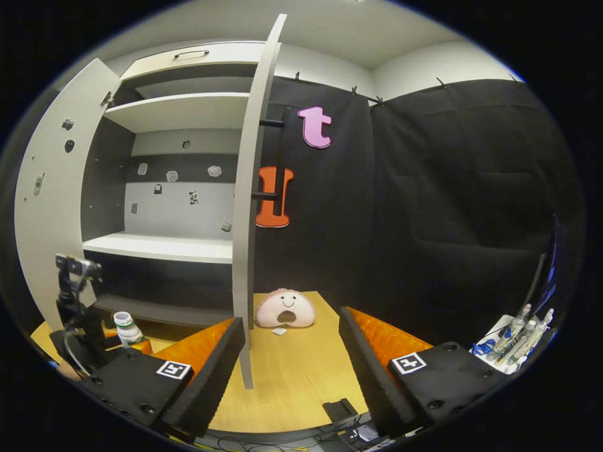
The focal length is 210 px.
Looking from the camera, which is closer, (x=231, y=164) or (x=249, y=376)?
(x=249, y=376)

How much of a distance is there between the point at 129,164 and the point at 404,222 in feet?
4.466

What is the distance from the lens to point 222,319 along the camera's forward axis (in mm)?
487

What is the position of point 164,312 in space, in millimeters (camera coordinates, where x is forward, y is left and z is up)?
(439, 402, -294)

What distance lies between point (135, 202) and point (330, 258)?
1.009 metres

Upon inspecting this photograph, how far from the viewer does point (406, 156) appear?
968 mm

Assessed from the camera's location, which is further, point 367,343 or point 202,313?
point 202,313

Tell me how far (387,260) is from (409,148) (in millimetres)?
742

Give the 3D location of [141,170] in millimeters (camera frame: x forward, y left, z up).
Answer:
(578, 629, 260)

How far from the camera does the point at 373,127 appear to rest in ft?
3.643

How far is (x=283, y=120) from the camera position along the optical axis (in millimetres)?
217

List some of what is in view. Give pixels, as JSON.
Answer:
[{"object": "bottle", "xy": [127, 328]}]

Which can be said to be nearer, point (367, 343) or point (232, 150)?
point (367, 343)

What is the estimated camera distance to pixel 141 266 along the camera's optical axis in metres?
0.655

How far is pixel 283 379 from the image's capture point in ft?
1.310

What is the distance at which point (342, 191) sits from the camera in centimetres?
106.8

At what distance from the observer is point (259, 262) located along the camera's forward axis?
0.973 metres

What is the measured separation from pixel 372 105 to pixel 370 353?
1.522 metres
